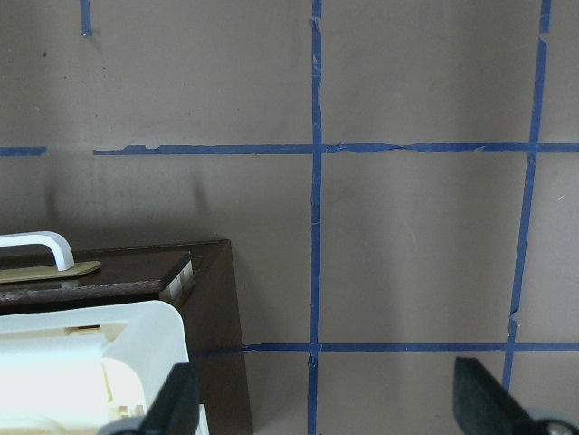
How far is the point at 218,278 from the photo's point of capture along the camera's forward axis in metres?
0.409

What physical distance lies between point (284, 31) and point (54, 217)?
334mm

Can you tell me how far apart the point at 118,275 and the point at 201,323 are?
2.93 inches

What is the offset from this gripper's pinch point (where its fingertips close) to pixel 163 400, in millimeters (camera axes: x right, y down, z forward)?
(-48, -6, -41)

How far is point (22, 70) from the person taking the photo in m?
0.454

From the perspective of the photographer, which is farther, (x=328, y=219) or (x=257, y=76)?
(x=328, y=219)

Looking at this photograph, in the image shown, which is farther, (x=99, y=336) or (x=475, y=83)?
(x=475, y=83)

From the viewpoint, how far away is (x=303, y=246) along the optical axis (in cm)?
49.0

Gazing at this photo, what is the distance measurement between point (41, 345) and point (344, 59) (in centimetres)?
37.8

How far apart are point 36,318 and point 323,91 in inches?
13.32

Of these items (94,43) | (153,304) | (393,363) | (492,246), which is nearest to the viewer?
(153,304)

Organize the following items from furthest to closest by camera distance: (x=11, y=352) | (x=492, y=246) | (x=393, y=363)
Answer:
(x=393, y=363), (x=492, y=246), (x=11, y=352)

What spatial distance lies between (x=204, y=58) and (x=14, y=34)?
20.5cm

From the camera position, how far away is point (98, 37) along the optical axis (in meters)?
0.446

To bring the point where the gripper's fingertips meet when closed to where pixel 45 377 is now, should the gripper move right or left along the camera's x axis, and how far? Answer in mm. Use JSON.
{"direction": "left", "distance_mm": 139}

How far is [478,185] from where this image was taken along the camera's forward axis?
1.550 ft

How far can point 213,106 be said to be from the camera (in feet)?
1.506

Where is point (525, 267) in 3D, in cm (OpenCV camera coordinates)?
(27.5, 5.7, 49.1)

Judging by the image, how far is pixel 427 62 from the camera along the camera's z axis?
0.447m

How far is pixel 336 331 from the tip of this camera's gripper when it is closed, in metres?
0.361

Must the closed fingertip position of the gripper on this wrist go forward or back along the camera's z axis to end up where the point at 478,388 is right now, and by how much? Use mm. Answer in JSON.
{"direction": "back", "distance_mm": 35}

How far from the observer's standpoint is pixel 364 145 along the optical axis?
0.465 metres

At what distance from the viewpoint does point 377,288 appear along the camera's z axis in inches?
19.63

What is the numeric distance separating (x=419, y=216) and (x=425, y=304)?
0.109 metres

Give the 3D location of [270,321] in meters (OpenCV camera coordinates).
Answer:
(-0.025, 0.124, 0.509)

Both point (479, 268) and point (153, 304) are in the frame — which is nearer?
point (153, 304)

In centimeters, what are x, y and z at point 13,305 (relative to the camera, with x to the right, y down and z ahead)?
(-20.2, 6.3, 30.4)
